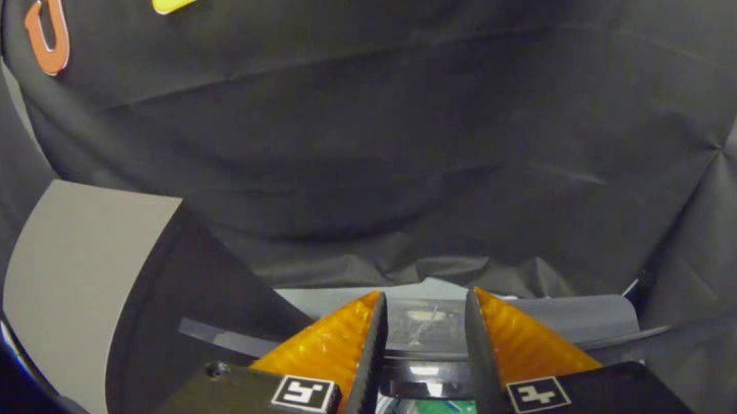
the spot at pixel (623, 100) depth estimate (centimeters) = 39.1
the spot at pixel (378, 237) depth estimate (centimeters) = 98.7
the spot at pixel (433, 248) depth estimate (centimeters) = 98.3
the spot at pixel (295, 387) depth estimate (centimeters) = 7.5
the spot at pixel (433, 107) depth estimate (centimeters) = 50.8
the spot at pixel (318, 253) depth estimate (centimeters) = 115.8
